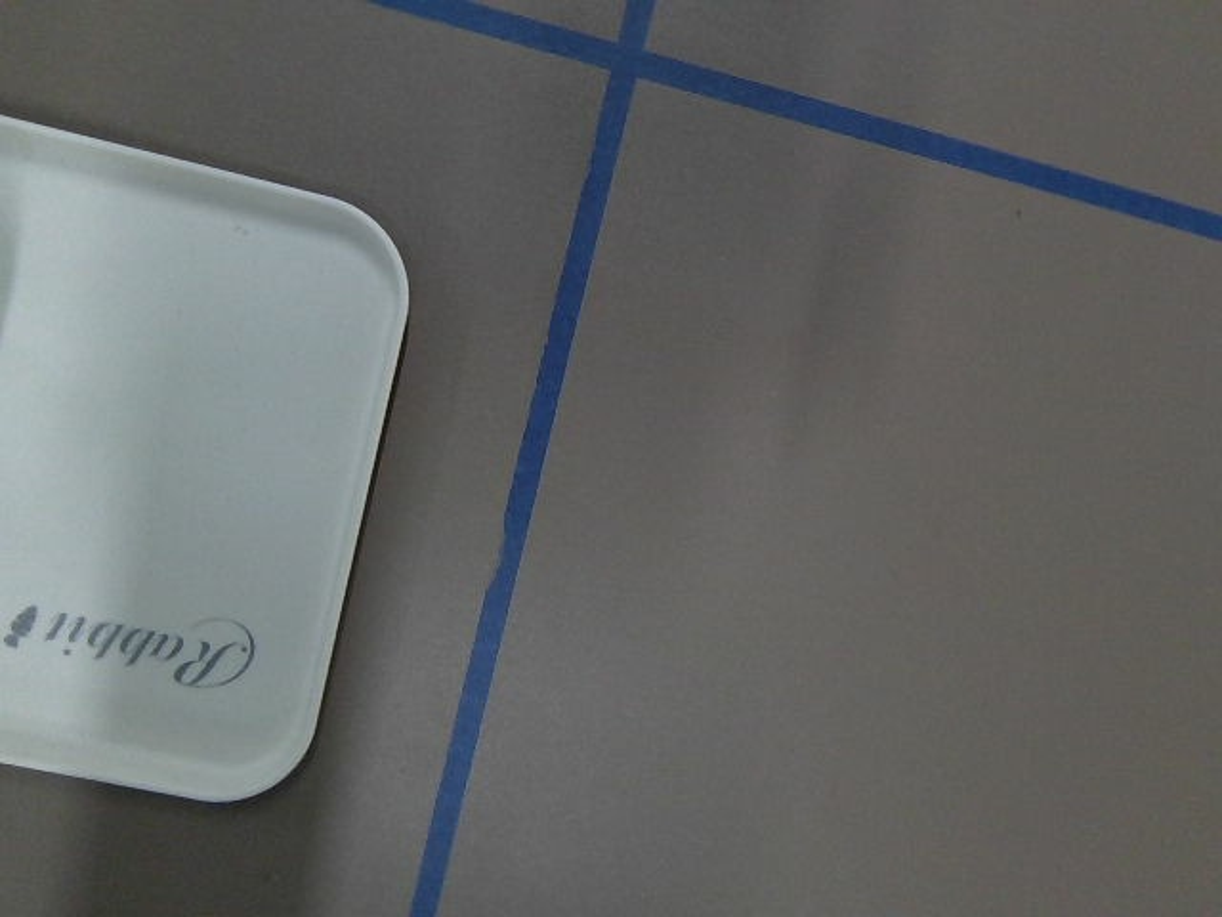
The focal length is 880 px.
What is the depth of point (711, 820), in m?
0.35
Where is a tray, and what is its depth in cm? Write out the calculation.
Position in the image: (174, 440)
Edges: (99, 780), (213, 169)
Apparent size = sqrt((213 - 99)^2 + (780 - 169)^2) = 622 px
Physical size: about 23.0 cm
Distance = focal length * physical size / apparent size = 880 * 23.0 / 622 = 32.5 cm
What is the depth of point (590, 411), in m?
0.34
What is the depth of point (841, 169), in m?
0.34
